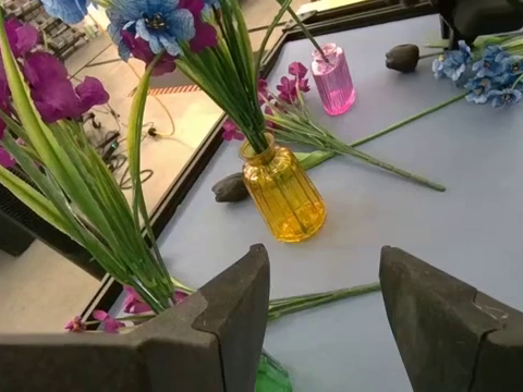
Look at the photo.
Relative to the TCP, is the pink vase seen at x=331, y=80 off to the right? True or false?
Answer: true
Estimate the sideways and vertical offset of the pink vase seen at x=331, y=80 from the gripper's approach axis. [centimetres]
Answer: 3.8 cm to the right; 4.5 cm up
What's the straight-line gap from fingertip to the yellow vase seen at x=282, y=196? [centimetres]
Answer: about 22.4 cm
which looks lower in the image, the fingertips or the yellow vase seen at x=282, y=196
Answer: the fingertips
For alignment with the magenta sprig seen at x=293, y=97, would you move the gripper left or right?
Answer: left
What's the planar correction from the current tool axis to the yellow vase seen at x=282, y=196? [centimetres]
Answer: 2.1 cm to the left; 5.6 cm down
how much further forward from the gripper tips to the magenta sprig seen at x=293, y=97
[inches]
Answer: about 17.5 in
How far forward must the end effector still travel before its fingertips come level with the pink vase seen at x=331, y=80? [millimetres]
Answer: about 390 mm
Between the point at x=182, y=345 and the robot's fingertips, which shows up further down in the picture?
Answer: the point at x=182, y=345
